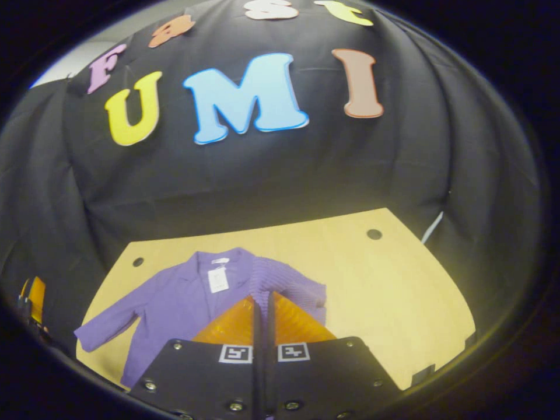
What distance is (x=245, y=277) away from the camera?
44.4 centimetres

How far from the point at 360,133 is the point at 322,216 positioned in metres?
0.357

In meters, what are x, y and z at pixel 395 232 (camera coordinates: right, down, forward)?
(0.393, 0.082, 0.545)

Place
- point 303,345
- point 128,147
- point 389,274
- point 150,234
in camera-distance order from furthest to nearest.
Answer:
point 150,234, point 128,147, point 389,274, point 303,345

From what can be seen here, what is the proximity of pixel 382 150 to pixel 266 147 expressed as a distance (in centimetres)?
40.1

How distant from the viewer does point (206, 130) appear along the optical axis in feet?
1.641

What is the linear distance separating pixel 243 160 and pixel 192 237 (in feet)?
1.229

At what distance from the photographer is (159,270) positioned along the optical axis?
0.481 meters

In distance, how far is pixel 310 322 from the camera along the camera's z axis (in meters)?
0.096

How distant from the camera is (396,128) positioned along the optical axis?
1.646ft

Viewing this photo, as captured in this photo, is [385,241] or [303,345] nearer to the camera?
[303,345]

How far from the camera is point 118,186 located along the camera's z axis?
0.567 metres

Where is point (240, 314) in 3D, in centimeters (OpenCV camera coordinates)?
(-2.5, 7.9, 10.5)

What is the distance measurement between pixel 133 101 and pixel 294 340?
0.842 metres

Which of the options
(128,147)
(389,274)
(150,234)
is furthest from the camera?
(150,234)

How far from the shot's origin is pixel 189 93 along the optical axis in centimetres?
43.4

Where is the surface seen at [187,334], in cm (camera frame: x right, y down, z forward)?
(-19.5, 31.0, 28.4)

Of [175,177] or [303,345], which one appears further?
[175,177]

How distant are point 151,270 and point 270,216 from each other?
0.474 m

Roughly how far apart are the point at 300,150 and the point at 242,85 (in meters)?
0.288

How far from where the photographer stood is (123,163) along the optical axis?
1.721 ft

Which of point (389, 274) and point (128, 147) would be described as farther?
point (128, 147)

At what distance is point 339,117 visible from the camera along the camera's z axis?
19.28 inches
